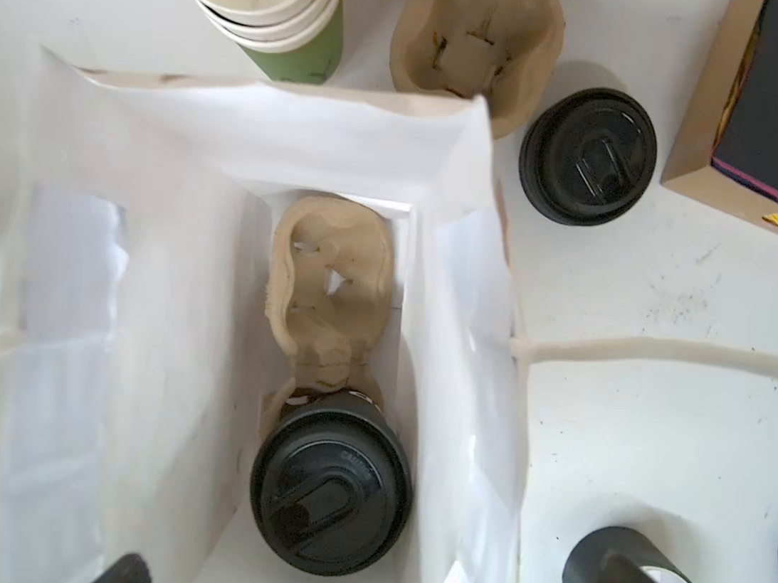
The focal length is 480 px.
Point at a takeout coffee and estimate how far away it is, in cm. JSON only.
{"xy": [331, 492], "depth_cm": 25.3}
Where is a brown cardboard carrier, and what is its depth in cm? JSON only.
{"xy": [333, 279], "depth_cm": 32.7}
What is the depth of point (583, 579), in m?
0.362
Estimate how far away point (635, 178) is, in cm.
33.0
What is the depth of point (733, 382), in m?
0.375
